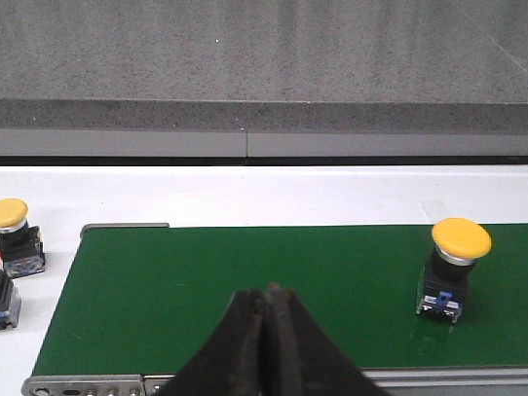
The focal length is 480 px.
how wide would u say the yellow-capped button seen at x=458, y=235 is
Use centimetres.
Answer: About 4.0 centimetres
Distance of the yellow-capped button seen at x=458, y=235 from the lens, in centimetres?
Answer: About 35.0 centimetres
